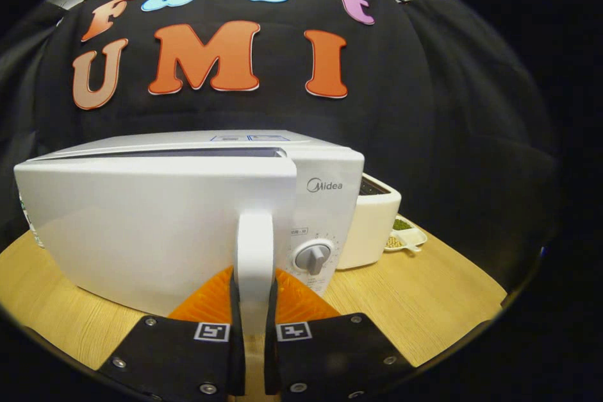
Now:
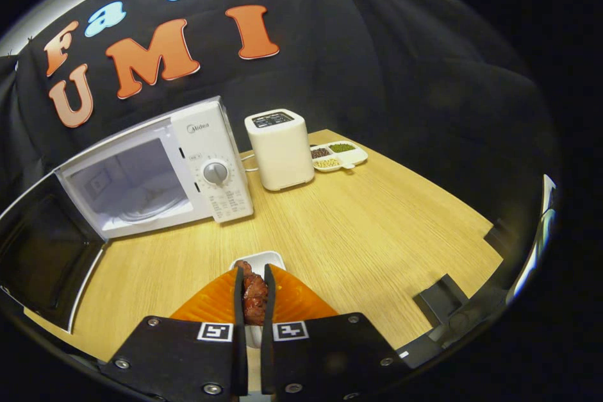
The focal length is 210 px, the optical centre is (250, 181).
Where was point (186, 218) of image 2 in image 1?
hidden
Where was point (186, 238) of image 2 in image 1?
hidden
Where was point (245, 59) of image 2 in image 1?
[310, 93]
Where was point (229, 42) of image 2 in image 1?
[298, 68]
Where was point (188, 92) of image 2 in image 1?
[233, 112]
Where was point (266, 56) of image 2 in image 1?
[332, 97]
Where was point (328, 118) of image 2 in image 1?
hidden
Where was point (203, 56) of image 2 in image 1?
[265, 74]
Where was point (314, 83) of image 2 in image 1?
[370, 140]
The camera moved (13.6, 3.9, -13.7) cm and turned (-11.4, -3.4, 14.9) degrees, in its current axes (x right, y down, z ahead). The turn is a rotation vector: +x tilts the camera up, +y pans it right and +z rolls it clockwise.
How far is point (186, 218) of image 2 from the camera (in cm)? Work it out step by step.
Match in image 1: hidden, so can't triangulate
Estimated depth ~ 42.0 cm
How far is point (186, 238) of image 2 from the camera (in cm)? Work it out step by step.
Match in image 1: hidden, so can't triangulate
Estimated depth ~ 39.8 cm
